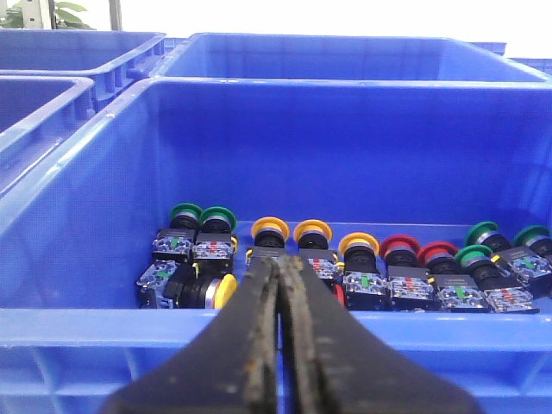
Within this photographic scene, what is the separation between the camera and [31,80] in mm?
404

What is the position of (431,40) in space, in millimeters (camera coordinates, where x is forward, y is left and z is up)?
(688, -249, 240)

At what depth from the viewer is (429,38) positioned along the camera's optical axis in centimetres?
68.8

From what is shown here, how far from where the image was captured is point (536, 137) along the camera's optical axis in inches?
17.07

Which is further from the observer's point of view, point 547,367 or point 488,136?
point 488,136

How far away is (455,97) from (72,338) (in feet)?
1.274

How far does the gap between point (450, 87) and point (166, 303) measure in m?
0.324

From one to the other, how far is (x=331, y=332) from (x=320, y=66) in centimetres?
66.5

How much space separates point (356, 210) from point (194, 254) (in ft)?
0.618

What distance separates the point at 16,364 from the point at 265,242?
0.258m

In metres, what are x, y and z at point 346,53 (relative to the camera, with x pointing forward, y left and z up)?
(0.694, -0.113, 0.221)

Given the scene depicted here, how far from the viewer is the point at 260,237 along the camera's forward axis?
40.7 centimetres

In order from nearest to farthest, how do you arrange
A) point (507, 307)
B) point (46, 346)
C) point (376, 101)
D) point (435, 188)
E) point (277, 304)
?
point (277, 304) → point (46, 346) → point (507, 307) → point (376, 101) → point (435, 188)

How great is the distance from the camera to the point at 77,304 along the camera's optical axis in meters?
0.249

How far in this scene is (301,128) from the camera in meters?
0.425

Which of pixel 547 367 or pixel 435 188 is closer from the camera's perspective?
pixel 547 367

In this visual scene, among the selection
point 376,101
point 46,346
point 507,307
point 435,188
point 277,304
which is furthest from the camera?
point 435,188

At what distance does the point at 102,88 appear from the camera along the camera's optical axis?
1.459 feet

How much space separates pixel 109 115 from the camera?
1.030 feet

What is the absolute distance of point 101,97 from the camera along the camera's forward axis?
17.45 inches

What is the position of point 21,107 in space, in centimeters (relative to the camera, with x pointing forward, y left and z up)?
(41.3, 24.6, 7.9)

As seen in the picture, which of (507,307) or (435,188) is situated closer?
(507,307)

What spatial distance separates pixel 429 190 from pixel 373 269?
0.450ft
